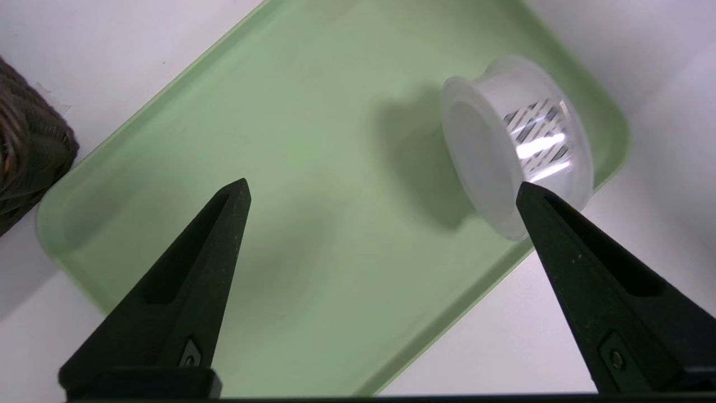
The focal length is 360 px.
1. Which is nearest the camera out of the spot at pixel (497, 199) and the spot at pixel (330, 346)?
The spot at pixel (497, 199) is nearer.
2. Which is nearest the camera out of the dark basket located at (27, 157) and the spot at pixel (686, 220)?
The dark basket located at (27, 157) is nearer.
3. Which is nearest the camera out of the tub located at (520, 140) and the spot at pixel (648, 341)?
The spot at pixel (648, 341) is nearer.
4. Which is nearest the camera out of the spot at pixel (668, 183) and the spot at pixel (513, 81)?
The spot at pixel (513, 81) is nearer.
